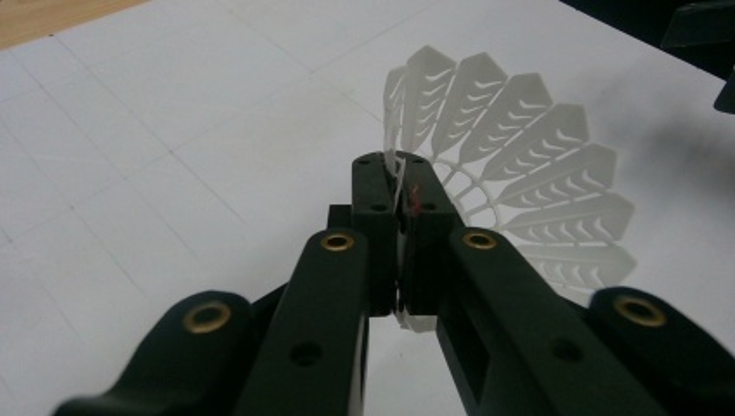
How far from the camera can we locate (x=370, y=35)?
326mm

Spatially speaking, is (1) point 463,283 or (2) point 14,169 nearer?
(1) point 463,283

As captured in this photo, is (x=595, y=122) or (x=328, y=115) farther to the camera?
(x=595, y=122)

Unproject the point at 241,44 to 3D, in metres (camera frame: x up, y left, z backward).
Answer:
(0.131, 0.101, -0.298)

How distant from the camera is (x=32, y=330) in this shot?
0.554ft

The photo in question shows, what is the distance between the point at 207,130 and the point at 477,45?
24.3 cm

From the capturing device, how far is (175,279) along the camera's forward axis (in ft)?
0.62

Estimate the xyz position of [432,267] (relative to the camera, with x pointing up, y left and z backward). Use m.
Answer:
(-0.013, -0.015, -0.085)

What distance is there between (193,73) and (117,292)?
0.543 ft

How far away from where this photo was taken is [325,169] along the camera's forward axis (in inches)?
9.48

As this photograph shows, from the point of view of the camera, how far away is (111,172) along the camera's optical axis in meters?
0.22

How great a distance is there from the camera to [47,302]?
17.6 cm

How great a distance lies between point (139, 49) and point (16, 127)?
9.7cm

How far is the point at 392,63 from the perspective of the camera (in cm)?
30.9

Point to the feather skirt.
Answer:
(522,165)

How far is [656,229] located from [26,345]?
35.5 cm

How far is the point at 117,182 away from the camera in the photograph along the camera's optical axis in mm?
216

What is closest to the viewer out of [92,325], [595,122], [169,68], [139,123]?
[92,325]
